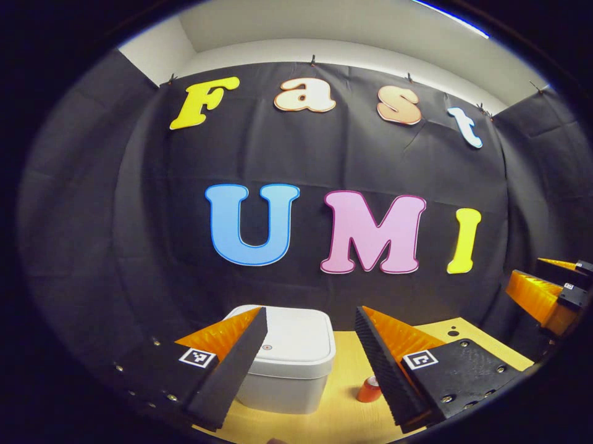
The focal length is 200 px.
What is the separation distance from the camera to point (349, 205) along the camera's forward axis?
62.6 cm

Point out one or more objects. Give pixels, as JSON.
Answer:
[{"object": "white garbage bin", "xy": [292, 364]}]

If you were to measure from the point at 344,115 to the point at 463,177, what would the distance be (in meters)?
0.560

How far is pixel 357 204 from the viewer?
2.045 feet

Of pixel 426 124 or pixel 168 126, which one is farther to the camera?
pixel 168 126

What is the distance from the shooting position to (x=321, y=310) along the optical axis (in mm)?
661

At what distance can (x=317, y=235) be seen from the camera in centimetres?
64.4

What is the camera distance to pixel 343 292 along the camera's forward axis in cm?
64.6

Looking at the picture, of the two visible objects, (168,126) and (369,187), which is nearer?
(369,187)

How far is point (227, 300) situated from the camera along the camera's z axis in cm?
69.2

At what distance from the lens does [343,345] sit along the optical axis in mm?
588

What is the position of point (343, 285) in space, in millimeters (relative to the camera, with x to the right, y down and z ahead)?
(161, 252, 644)

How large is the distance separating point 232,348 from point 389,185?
0.676 metres

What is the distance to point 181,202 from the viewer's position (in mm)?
688

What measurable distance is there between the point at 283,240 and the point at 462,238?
2.329ft

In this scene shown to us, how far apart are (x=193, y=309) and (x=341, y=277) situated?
0.657m

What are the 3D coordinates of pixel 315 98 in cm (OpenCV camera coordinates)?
(6.2, -54.9, 63.1)
